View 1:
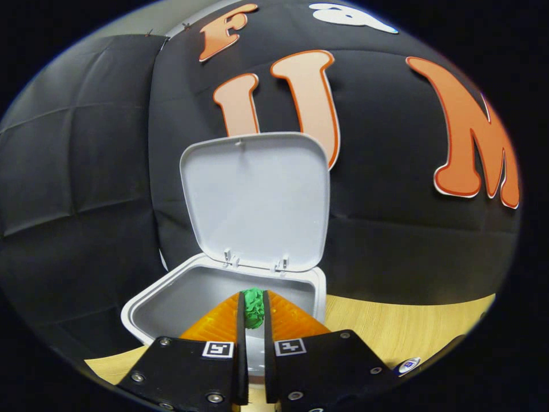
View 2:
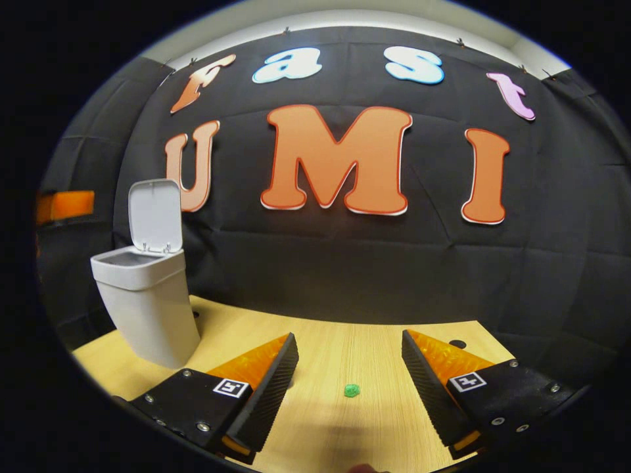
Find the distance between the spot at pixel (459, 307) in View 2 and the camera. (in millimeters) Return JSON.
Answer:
{"estimate_mm": 545}
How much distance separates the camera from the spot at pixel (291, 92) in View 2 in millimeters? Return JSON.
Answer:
{"estimate_mm": 488}
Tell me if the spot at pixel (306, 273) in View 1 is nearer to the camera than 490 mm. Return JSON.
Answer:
{"estimate": true}
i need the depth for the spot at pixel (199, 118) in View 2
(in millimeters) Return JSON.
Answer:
{"estimate_mm": 527}
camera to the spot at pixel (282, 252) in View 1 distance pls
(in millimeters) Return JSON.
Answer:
{"estimate_mm": 270}
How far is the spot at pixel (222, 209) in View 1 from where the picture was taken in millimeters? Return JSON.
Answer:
{"estimate_mm": 273}
